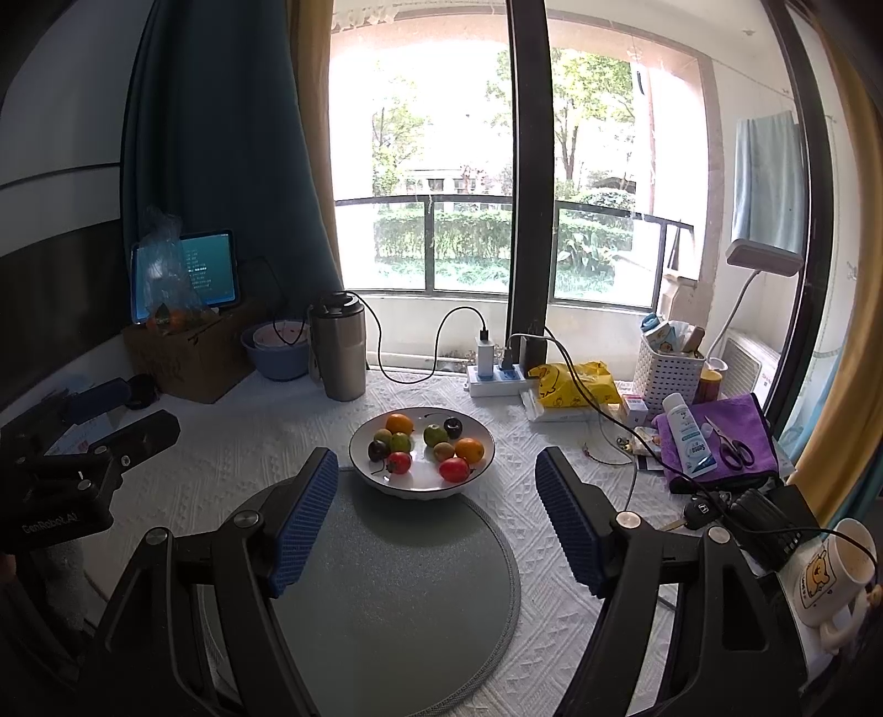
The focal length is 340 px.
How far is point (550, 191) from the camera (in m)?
0.541
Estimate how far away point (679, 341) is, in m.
0.436
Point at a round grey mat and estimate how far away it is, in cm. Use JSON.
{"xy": [398, 585], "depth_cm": 25.5}
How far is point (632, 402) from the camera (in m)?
0.461
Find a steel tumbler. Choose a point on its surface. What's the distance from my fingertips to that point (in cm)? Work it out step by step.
Where the fingertips would meet: pixel (439, 454), depth ≈ 12.9 cm
Steel tumbler: pixel (338, 351), depth ≈ 51.6 cm
Forward = object depth - fingertip depth = 51.6 - 12.9 = 38.7 cm
Right of the fingertips ≈ -15.4 cm
Down from the fingertips ≈ -5.2 cm
Distance = sqrt(forward^2 + right^2 + down^2) = sqrt(38.7^2 + (-15.4)^2 + (-5.2)^2) = 42.0 cm
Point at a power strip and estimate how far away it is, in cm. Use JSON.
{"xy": [494, 378], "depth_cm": 57.2}
